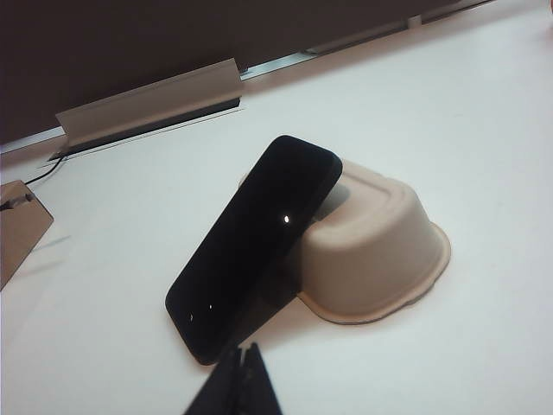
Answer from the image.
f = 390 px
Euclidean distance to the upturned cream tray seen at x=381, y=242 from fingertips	158mm
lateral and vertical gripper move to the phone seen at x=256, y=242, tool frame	left: 11mm and down: 74mm
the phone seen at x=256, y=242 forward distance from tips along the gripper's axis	146mm
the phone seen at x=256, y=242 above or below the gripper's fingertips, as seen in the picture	above
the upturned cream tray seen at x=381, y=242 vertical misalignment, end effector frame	down: 61mm
